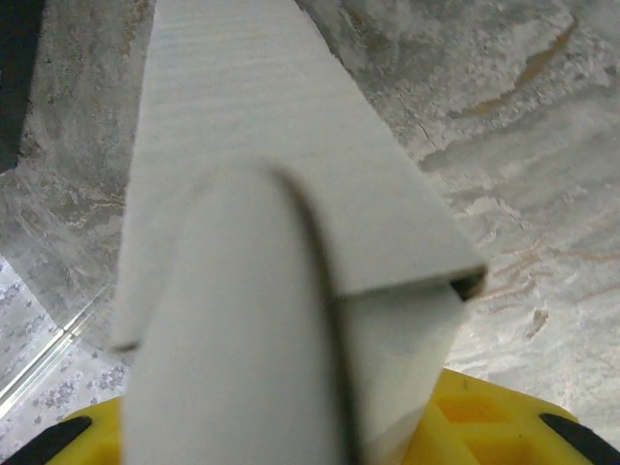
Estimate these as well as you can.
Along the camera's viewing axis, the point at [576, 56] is 10.1 cm out.
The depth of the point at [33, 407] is 66.4 cm.
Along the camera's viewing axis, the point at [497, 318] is 18.6 cm out.
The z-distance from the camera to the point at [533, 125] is 11.7 cm.
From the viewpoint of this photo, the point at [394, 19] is 11.3 cm away.
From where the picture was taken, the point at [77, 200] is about 29.5 cm away.
